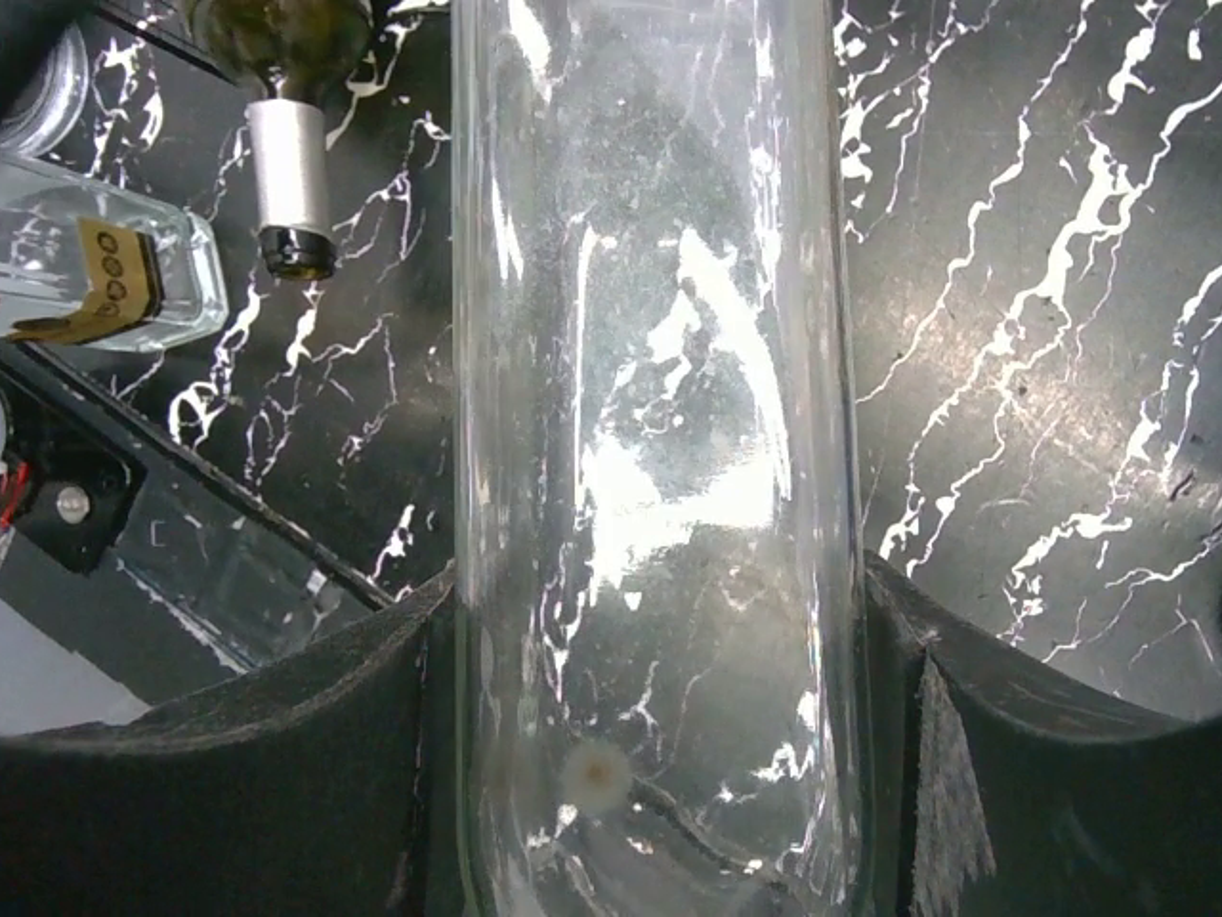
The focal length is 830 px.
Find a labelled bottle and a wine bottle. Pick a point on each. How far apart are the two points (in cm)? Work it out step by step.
Labelled bottle: at (54, 258), depth ≈ 32.8 cm
Wine bottle: at (283, 42), depth ≈ 33.9 cm
Offset in the image plane ≈ 12.6 cm
Depth offset = 33.9 - 32.8 = 1.1 cm
Straight-line distance = √(offset in the image plane² + depth offset²) = √(12.6² + 1.1²) = 12.6 cm
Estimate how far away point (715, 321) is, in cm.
12.3
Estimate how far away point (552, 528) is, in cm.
12.0
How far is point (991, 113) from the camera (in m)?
0.332
